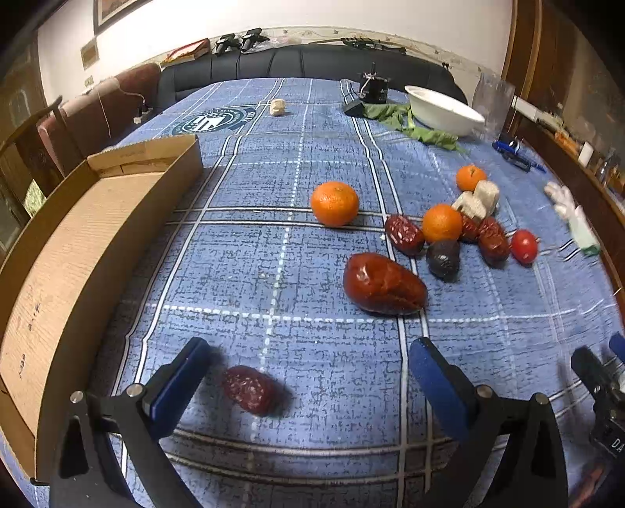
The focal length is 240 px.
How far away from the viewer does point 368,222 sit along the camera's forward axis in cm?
16.7

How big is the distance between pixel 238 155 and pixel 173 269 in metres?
0.146

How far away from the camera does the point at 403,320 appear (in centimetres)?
12.3

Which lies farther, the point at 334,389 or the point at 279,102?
the point at 279,102

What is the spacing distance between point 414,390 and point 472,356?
4.4 cm

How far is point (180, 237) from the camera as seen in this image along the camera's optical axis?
0.506 feet

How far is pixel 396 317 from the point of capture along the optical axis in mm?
124

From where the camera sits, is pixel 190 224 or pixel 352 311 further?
pixel 190 224

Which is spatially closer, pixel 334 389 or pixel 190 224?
pixel 334 389

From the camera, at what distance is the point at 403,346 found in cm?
11.4

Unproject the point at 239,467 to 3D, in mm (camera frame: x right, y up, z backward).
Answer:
(-31, -88, -77)

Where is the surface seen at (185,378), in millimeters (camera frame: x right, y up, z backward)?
(-48, -43, -79)

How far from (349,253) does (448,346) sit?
0.271 feet

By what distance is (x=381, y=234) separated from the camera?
6.34 inches

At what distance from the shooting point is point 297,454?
0.271 ft

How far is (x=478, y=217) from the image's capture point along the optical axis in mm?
156

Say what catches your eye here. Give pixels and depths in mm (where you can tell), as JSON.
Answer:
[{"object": "large red date", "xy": [383, 284], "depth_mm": 108}, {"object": "small red date", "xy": [250, 390], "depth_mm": 89}, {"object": "blue plaid tabletop", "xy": [274, 164], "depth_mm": 209}, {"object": "empty cardboard box", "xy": [90, 250]}, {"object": "tomato", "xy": [524, 246]}]
